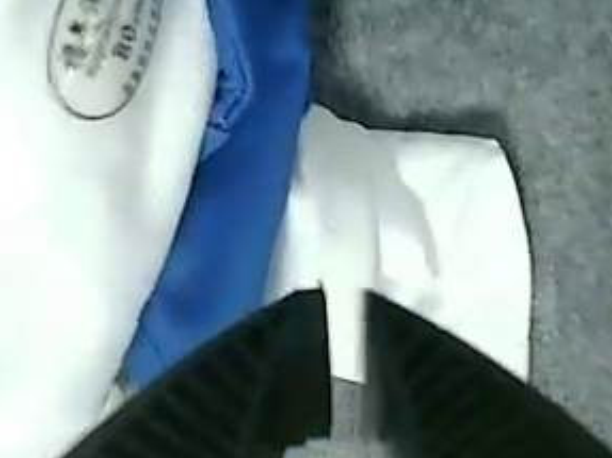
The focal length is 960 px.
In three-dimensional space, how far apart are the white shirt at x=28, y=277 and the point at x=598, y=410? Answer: 14 cm
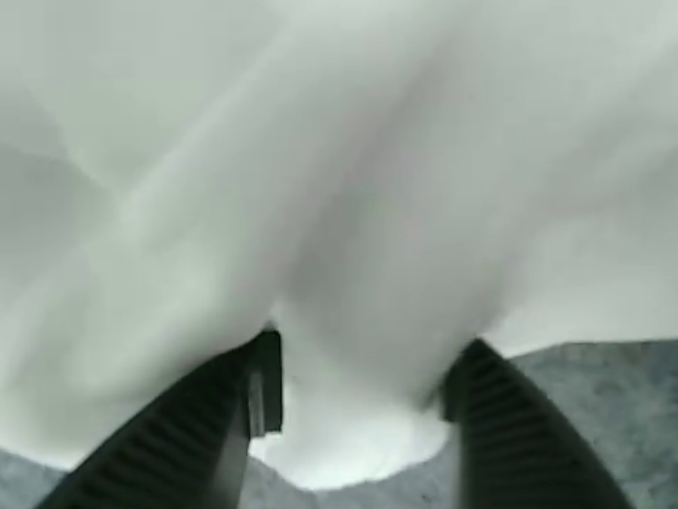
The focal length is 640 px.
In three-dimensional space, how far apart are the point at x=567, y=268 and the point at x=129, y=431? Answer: 10 cm
